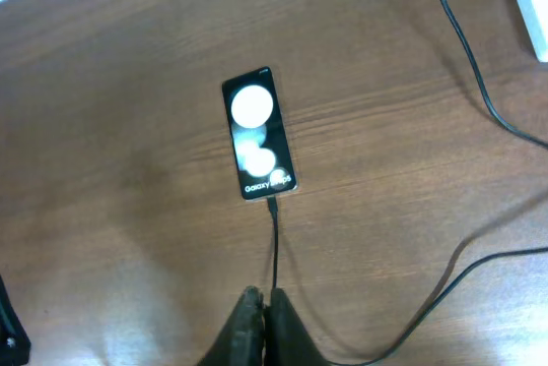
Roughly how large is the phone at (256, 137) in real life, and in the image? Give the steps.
Actual size ≈ 16.7 cm
Opposite edges: (243, 75), (270, 195)
Apparent size = √((270 − 243)² + (195 − 75)²) = 123 px
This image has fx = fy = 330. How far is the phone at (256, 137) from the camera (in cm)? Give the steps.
Distance from the camera = focal length × actual size / apparent size = 330 × 16.7 / 123 = 44.8 cm
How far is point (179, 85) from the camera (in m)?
0.476
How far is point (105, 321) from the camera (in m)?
0.453
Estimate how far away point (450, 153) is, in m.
0.355
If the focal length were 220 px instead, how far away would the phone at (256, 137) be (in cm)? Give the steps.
Distance from the camera = focal length × actual size / apparent size = 220 × 16.7 / 123 = 29.9 cm
